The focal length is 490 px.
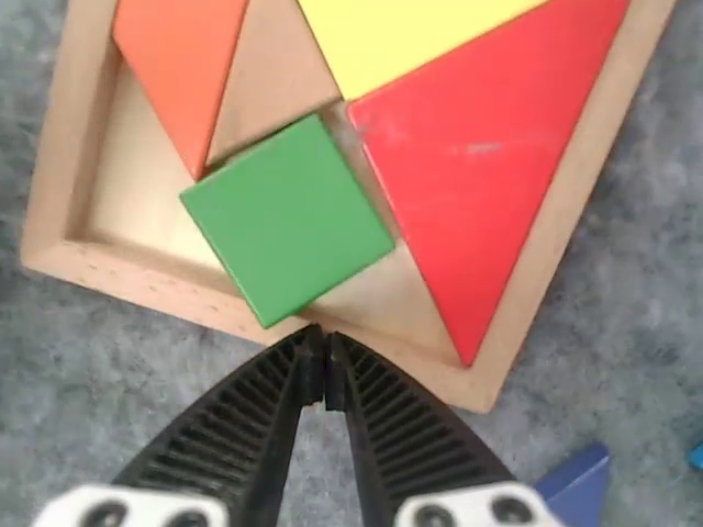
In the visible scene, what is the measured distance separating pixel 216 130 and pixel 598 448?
126 millimetres

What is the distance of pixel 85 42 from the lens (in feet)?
0.353

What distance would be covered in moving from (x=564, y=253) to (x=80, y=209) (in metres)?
0.118

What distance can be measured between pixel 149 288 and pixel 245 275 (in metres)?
0.025

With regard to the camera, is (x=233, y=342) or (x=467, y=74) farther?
(x=233, y=342)

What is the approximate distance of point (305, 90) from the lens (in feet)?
0.356

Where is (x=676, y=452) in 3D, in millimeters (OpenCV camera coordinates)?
(86, 52, 136)

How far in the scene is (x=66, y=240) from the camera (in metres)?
0.117

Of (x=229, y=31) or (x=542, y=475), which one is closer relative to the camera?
(x=229, y=31)

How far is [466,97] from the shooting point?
10.7 centimetres

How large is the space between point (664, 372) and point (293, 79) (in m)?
0.119

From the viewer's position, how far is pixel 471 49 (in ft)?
0.346

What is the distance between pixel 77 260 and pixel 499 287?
99mm

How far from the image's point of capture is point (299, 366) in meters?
0.108

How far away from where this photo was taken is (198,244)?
122 millimetres

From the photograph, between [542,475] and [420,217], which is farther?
[542,475]

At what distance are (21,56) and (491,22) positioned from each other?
106 millimetres

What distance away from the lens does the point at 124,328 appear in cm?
12.7

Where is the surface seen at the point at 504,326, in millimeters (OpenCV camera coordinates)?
(34, 15, 119)

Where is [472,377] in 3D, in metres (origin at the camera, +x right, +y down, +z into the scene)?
(0.027, 0.028, 0.121)

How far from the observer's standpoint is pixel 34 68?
0.373 ft
